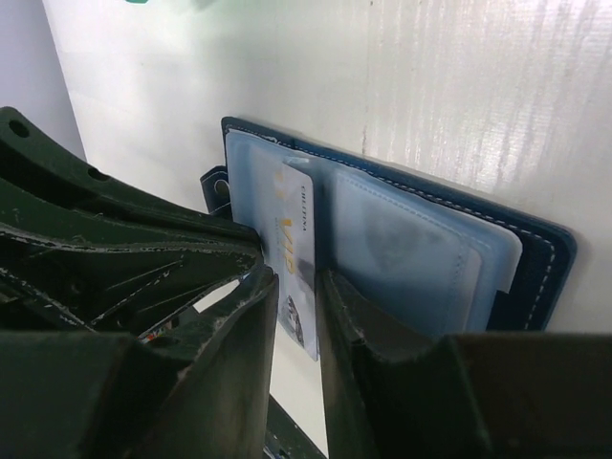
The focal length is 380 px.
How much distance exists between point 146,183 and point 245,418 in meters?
0.315

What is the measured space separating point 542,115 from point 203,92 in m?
0.173

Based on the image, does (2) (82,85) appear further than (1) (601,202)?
Yes

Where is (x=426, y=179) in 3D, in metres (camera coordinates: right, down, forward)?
(0.037, -0.014, 0.113)

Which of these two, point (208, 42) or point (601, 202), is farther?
point (208, 42)

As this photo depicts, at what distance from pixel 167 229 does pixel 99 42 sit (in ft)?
0.897

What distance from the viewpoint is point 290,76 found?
0.148 meters

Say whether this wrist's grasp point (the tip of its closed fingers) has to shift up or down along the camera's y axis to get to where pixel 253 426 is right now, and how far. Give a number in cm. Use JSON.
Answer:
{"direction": "down", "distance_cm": 2.7}

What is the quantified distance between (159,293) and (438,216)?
13.4 centimetres

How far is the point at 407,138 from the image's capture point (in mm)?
114

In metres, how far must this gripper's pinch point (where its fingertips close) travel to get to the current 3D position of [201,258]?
0.051

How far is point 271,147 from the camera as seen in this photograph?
0.159 meters

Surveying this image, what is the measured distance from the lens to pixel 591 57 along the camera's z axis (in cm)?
7.4

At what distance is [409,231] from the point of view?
0.365ft

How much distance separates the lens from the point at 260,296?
0.341 feet

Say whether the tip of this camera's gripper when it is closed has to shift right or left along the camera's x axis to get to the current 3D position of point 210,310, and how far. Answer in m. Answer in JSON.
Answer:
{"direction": "left", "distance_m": 0.021}

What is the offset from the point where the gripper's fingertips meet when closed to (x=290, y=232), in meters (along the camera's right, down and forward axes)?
(-0.003, -0.016, 0.009)

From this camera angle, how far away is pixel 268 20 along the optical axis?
0.148 metres

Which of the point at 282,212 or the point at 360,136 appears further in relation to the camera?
the point at 282,212

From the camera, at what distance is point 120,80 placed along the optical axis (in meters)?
0.323

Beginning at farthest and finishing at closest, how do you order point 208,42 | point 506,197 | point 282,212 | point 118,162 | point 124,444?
point 118,162 > point 208,42 > point 282,212 > point 506,197 > point 124,444

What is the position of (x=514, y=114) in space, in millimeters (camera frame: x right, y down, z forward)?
(50, -27, 88)

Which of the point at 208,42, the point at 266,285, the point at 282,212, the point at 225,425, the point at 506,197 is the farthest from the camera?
the point at 208,42

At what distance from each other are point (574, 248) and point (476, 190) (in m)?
0.026

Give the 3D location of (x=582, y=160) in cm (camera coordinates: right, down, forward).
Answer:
(6.0, -1.4, 8.0)

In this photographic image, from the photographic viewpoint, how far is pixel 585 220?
83 mm

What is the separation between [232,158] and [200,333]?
0.116 meters
